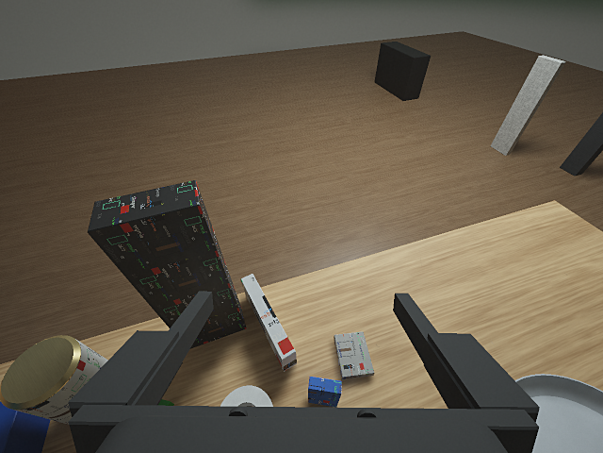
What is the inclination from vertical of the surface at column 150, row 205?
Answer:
90 degrees
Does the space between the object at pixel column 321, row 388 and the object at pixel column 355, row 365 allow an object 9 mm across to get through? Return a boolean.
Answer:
True
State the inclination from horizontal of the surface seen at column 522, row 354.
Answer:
0 degrees
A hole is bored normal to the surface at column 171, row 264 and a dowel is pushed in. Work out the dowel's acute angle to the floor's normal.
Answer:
90 degrees
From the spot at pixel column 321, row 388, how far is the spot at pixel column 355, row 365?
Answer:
83 mm
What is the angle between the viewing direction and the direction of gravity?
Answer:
44 degrees
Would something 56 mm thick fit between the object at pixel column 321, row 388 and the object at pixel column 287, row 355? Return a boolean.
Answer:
False
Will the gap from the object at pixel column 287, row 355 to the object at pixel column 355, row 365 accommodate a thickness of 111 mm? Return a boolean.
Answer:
False
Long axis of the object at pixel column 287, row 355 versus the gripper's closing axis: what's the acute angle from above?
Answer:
59 degrees
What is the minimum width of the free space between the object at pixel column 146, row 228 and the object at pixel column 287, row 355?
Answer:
14 mm
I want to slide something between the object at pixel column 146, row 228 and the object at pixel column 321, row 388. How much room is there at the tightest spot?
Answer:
123 mm
